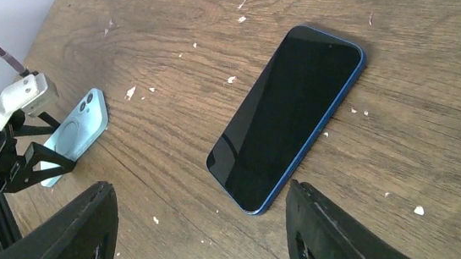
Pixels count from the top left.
What is the real-world size of the dark phone at [314, 68] at its longest, in m? 0.146
Find the depth of the light blue phone case at [86, 121]. In m, please. 0.450
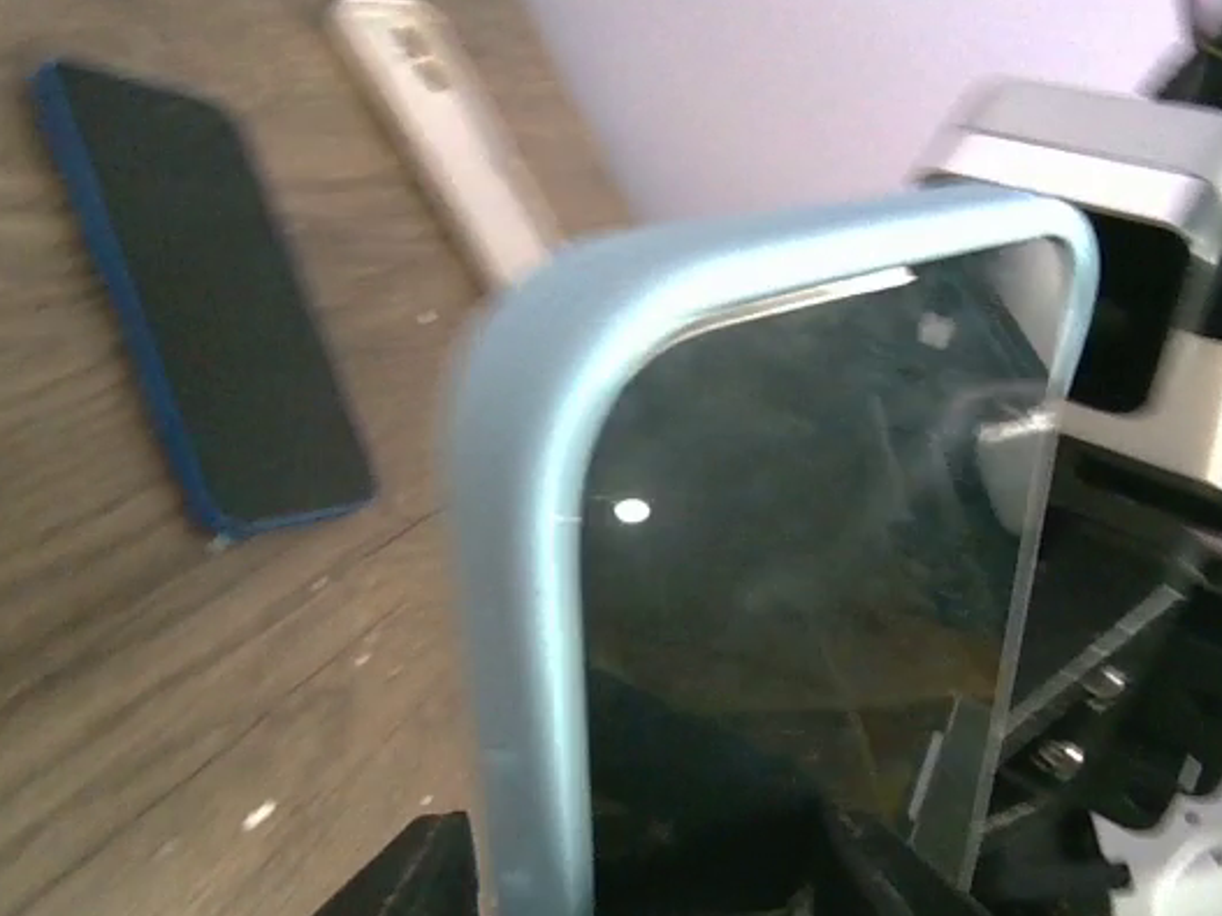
Find the depth of the dark phone at [253, 427]. In m, please. 0.276
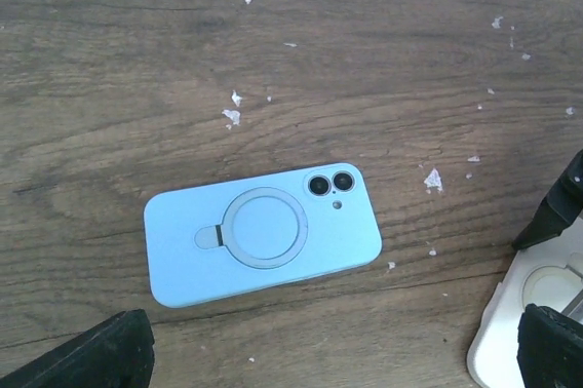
Find the depth of the phone at [222, 239]. In m, please. 0.260
